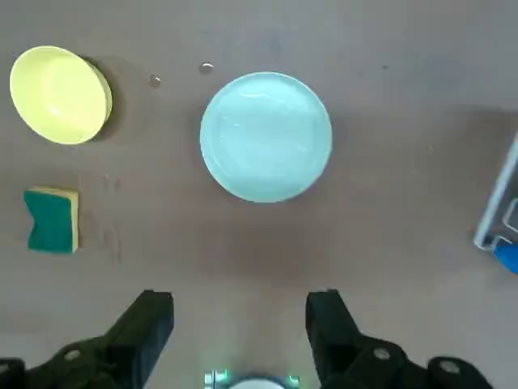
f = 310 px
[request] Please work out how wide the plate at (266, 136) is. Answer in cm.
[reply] 18.6 cm
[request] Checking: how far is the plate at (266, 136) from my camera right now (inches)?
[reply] 17.8 in
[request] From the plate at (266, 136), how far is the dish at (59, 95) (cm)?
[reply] 29.3 cm
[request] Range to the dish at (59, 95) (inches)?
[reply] 16.9 in
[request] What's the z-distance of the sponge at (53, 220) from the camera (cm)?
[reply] 49.4 cm
